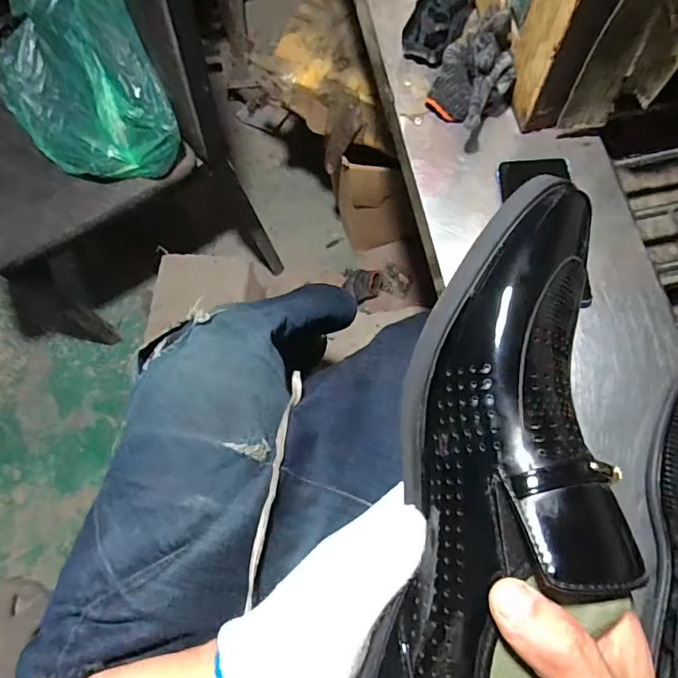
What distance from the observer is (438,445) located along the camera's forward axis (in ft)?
0.767

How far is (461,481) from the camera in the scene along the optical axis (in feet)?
0.726

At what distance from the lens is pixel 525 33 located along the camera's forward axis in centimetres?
48.4

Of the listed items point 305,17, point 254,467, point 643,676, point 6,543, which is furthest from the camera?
point 6,543

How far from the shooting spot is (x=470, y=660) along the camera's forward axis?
8.16 inches

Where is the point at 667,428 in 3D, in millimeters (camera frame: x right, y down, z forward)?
(294, 80, 434)

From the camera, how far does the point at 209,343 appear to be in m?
0.400

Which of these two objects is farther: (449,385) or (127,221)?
(127,221)

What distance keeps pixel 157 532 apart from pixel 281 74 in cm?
84.1

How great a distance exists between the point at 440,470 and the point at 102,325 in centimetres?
117.8

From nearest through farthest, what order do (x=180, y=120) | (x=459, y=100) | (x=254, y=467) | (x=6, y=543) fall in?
(x=254, y=467) → (x=459, y=100) → (x=180, y=120) → (x=6, y=543)

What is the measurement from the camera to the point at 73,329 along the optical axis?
121.6 cm

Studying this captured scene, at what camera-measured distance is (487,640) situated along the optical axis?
205 mm

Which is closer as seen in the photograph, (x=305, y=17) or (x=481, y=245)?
(x=481, y=245)

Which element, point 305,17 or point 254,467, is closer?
point 254,467

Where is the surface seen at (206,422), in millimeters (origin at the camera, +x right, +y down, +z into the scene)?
(-99, 63, 377)

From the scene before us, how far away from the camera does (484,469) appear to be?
0.704 feet

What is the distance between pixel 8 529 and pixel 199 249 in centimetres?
75.7

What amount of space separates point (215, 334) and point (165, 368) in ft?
0.153

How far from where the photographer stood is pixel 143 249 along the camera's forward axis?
122.8cm

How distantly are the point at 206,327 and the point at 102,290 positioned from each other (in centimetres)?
92.5

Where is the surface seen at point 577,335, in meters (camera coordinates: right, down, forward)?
(0.231, -0.003, 0.478)

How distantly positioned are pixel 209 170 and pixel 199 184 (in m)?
0.041
